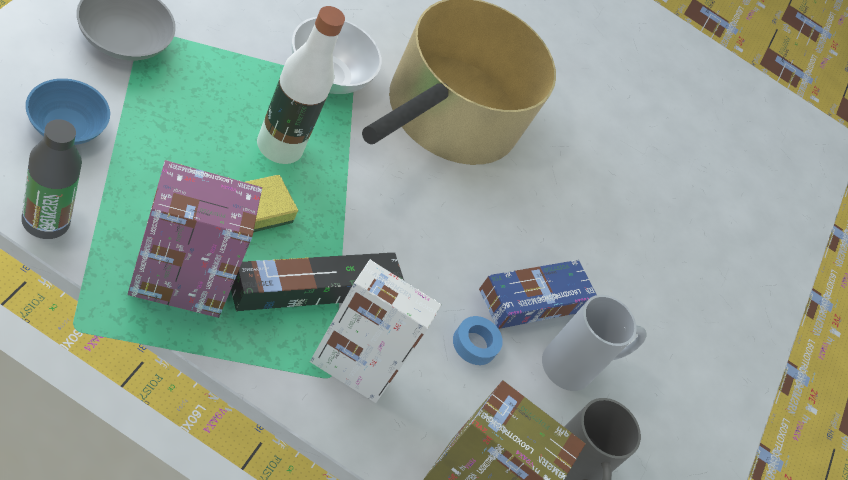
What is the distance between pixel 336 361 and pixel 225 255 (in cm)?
17.8

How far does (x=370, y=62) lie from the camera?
1531mm

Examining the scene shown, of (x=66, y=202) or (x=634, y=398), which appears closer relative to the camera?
(x=66, y=202)

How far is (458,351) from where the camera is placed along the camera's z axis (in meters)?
1.346

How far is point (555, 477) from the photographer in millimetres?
1126

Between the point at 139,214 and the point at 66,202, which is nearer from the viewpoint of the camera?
the point at 66,202

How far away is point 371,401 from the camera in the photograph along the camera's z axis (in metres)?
1.271

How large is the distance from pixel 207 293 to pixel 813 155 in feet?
3.446

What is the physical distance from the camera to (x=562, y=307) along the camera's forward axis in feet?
4.629

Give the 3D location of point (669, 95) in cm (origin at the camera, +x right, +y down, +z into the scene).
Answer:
(38.1, -22.4, 176.7)

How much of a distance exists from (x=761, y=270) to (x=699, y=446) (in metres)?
0.334

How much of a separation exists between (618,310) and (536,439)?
0.839ft

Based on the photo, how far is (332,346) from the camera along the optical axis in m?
1.232

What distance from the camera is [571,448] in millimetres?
1152

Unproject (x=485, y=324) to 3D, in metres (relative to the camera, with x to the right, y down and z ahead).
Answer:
(0.074, 0.101, 1.364)

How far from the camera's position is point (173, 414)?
7.042ft

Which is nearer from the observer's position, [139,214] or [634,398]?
[139,214]
